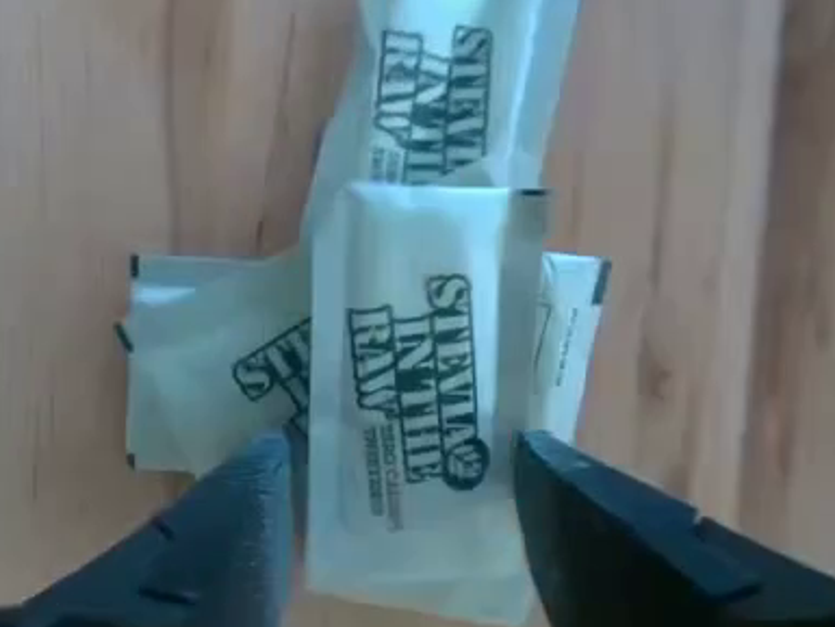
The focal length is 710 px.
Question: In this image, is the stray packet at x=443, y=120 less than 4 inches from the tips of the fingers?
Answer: Yes

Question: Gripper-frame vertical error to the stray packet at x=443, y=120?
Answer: 1.9 inches up

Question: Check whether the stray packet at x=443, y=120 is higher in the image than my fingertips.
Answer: Yes

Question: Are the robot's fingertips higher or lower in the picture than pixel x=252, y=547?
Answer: Higher

